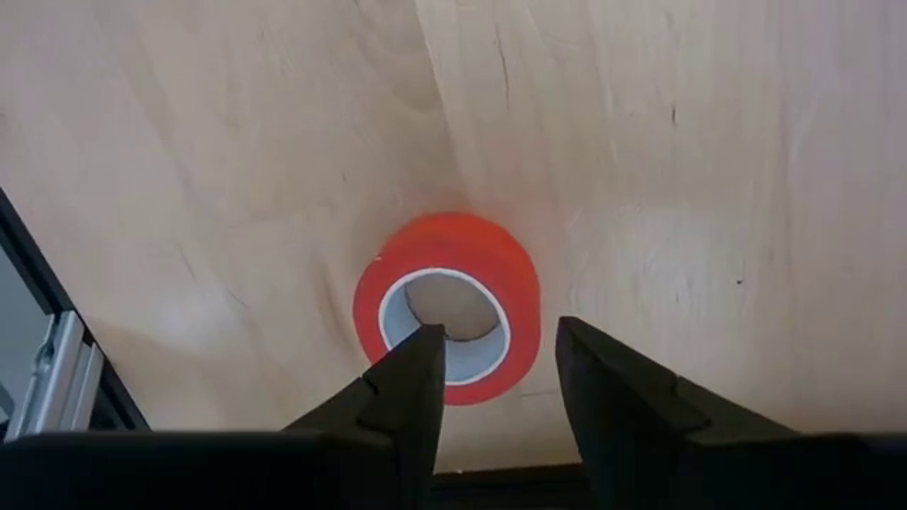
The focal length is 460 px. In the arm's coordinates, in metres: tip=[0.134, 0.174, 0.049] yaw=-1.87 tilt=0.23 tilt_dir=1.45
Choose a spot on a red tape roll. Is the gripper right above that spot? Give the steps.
Red tape roll: pixel (455, 245)
Where the gripper would land: (509, 291)
Offset right in the image ≈ -0.016 m
Offset up in the image ≈ 0.012 m
Image right, in the arm's axes = (cos(yaw), sin(yaw)) = (cos(-1.87), sin(-1.87)) = (-0.295, -0.956)
Image up, in the arm's axes = (-sin(yaw), cos(yaw)) = (0.956, -0.295)
Move = offset right × image right + offset up × image up = -0.016 × (-0.295, -0.956) + 0.012 × (0.956, -0.295) = (0.016, 0.012) m
Goal = tip + move = (0.134, 0.174) + (0.016, 0.012) = (0.150, 0.186) m
Length of the move = √(0.016² + 0.012²) = 0.02000 m
Lined up (within 0.02 m)? 0.02000 ≥ 0.02, so no
